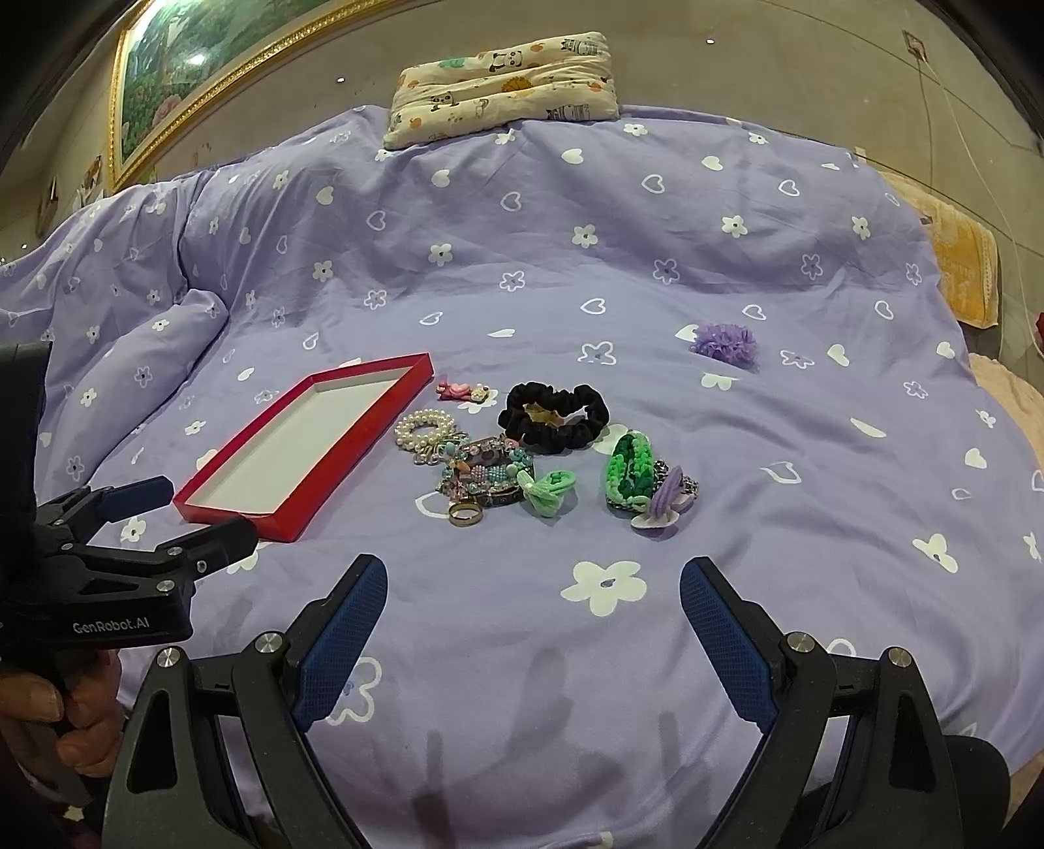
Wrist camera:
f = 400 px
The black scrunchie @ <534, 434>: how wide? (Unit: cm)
Around 5.2 cm

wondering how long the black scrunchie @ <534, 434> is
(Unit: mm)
Around 90 mm

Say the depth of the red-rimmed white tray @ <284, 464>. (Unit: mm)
Around 369 mm

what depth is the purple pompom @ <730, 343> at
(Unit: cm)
Around 38.9 cm

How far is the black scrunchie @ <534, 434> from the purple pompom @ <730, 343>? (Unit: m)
Around 0.250 m

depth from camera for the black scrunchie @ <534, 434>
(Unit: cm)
Around 31.3 cm

